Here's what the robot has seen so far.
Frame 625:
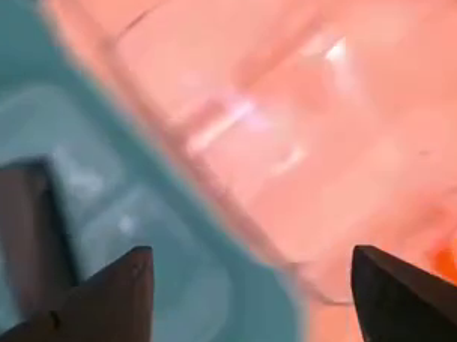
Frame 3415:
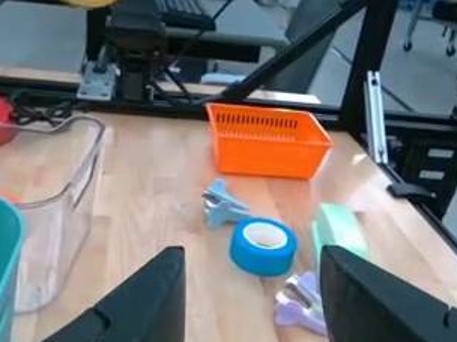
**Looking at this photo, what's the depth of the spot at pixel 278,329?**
15.6 inches

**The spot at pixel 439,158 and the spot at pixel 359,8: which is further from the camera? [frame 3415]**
the spot at pixel 439,158

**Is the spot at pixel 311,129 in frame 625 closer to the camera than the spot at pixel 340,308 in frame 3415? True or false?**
false

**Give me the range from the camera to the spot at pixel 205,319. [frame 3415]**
15.5 inches

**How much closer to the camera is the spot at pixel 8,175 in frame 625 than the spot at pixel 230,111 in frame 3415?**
15.7 inches

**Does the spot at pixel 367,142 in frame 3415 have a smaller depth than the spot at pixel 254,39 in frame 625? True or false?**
false

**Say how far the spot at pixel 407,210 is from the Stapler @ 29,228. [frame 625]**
10.6 inches

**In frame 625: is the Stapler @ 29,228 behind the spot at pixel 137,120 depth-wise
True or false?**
false

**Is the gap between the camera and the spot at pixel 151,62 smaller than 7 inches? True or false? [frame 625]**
false

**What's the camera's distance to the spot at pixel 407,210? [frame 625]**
14.7 inches

